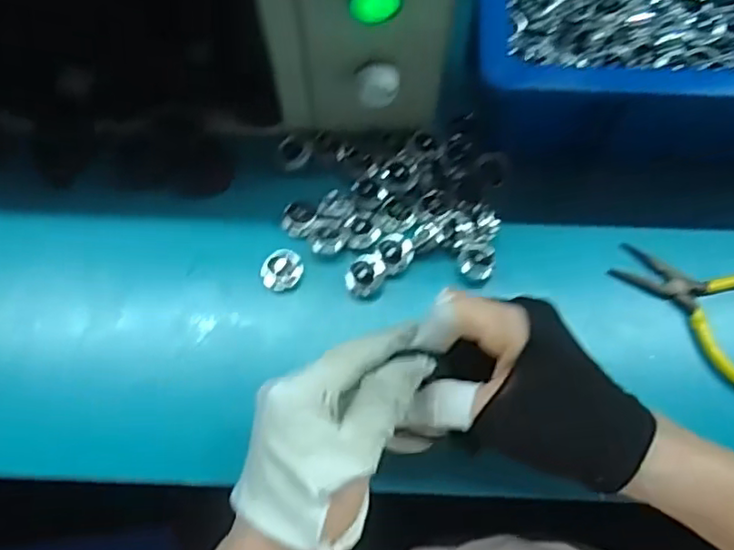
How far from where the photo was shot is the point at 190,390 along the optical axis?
1.285 feet

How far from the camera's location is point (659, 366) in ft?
1.309

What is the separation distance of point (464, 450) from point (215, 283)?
19.7 cm

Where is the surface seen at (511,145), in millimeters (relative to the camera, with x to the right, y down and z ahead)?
(103, -92, 438)

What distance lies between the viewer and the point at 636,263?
420mm

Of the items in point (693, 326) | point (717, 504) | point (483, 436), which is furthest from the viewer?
point (693, 326)

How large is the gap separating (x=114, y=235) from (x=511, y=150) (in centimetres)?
28.8

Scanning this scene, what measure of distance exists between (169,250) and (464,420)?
24.2 cm

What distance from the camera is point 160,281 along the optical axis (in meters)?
0.423

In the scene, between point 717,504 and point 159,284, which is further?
point 159,284

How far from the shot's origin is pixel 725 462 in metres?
0.292

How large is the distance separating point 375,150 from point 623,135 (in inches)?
7.15

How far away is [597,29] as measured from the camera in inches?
17.11

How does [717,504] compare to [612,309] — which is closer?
[717,504]

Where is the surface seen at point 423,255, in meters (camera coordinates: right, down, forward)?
(0.038, -0.013, 0.418)

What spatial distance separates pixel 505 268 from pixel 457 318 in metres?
0.133

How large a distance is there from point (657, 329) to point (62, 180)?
0.426 meters

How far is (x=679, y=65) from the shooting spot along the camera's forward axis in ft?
1.329

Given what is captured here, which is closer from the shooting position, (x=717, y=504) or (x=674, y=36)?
(x=717, y=504)

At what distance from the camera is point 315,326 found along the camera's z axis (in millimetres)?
410

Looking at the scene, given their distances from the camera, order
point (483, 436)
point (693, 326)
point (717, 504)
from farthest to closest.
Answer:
point (693, 326) > point (483, 436) > point (717, 504)

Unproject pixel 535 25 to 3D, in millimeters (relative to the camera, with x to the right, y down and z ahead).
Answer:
(117, -173, 430)

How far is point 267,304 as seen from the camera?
409mm
